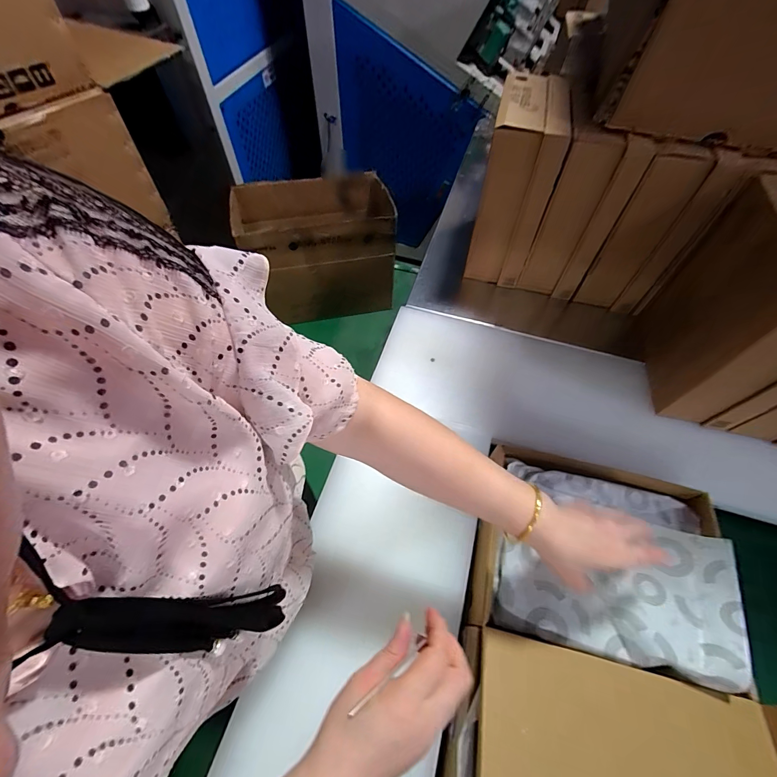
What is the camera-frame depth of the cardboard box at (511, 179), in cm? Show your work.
Edge pixels: (544, 76), (501, 286)
True span across the line of sight ≈ 43.4 cm
Apparent span = √((544 - 501)² + (286 - 76)²) = 214 px
Focal length ≈ 360 px
Distance = focal length · true span / apparent span = 360 · 43.4 / 214 = 73.0 cm
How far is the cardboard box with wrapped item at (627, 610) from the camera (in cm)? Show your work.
Edge pixels: (477, 530), (753, 607)
True span across the line of sight ≈ 37.2 cm
Apparent span = √((753 - 477)² + (607 - 530)²) = 287 px
Distance = focal length · true span / apparent span = 360 · 37.2 / 287 = 46.7 cm
